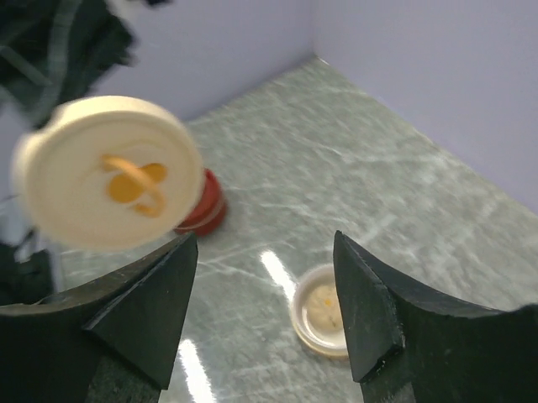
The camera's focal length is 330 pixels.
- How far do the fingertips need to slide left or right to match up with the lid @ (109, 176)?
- left 103 millimeters
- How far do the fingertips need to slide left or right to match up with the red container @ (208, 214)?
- left 107 millimeters
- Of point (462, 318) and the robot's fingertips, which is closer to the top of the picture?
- the robot's fingertips
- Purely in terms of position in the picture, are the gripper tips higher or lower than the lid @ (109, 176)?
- lower
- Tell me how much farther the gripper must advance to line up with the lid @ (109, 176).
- 66 millimeters
